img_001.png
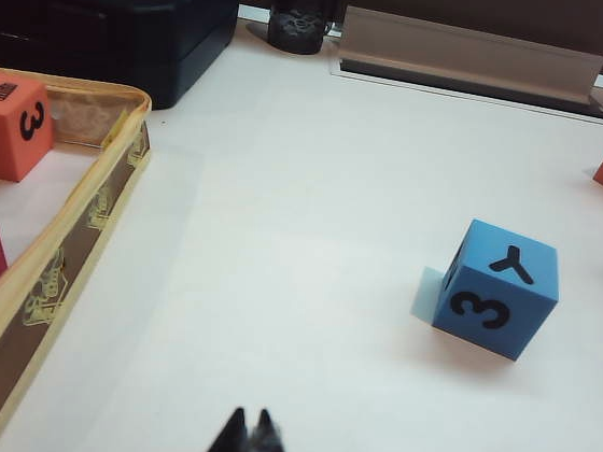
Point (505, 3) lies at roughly 0.683m from the camera.
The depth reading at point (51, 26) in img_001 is 0.396m.
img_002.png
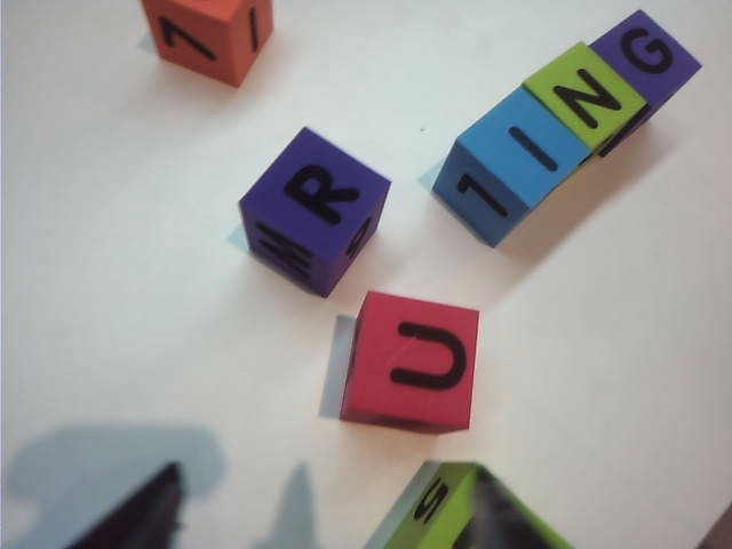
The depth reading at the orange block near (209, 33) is 0.274m.
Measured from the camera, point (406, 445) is 0.253m away.
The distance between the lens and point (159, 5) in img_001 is 0.398m.
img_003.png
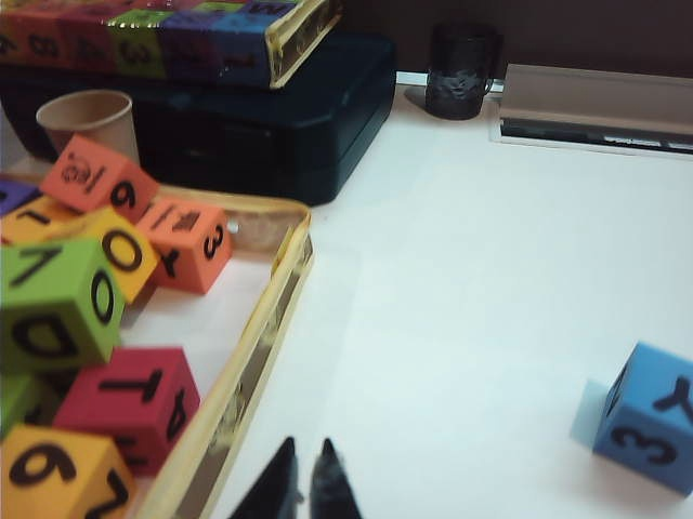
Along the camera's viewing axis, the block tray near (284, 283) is 0.324m out.
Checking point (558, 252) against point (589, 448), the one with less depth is point (589, 448).
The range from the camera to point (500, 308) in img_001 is 0.266m.
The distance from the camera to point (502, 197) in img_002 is 0.260m.
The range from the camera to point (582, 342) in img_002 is 0.284m.
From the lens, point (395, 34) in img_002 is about 0.339m away.
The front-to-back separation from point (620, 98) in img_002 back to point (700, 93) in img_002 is 0.079m.
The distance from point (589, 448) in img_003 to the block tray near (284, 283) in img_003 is 0.209m.
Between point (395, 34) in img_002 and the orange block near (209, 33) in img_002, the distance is 0.123m.
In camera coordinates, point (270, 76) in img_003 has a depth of 0.457m.
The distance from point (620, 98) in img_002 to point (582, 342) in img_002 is 0.132m.
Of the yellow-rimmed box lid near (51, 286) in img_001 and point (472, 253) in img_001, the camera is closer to the yellow-rimmed box lid near (51, 286) in img_001.
